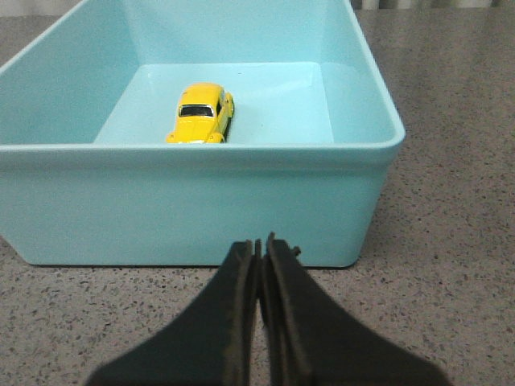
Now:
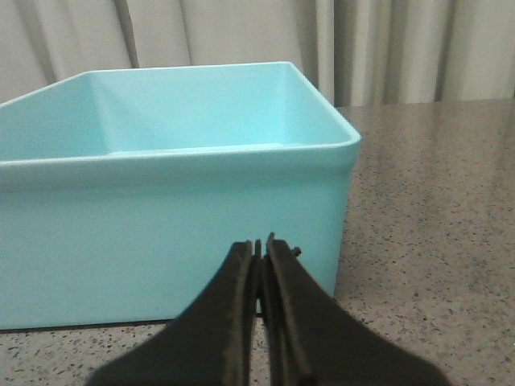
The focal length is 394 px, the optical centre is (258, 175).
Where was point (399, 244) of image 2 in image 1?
[427, 198]
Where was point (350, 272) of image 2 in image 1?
[376, 228]
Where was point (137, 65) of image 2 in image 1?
out of view
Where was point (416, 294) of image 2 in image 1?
[436, 256]
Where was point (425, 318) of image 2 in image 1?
[441, 282]
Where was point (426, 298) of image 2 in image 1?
[445, 262]
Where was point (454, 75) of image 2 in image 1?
out of view
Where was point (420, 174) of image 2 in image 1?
[460, 112]
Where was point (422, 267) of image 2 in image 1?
[445, 227]
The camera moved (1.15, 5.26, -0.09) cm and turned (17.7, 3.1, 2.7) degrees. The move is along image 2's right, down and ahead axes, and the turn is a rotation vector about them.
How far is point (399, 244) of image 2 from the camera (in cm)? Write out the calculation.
Same point in image 1: (427, 198)
Lens distortion: small
With the camera's turn undone = (427, 198) rotated by (-17.7, -3.1, -2.7) degrees = (416, 316)
Parallax in y = 316 − 244 = 72 px
Pixels from centre = 316 − 175 = 141 px
Depth = (focal length × move down − pixels from centre × move ahead) / parallax = (394 × 5.26 − 141 × (-0.09)) / 72 = (2072.44 − (-12.69)) / 72 = 2085.13 / 72 = 29.0 cm
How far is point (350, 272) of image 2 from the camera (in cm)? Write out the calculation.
Same point in image 1: (376, 228)
Lens distortion: small
With the camera's turn undone = (376, 228) rotated by (-17.7, -3.1, -2.7) degrees = (368, 354)
Parallax in y = 354 − 272 = 82 px
Pixels from centre = 354 − 175 = 179 px
Depth = (focal length × move down − pixels from centre × move ahead) / parallax = (394 × 5.26 − 179 × (-0.09)) / 82 = (2072.44 − (-16.11)) / 82 = 2088.55 / 82 = 25.5 cm
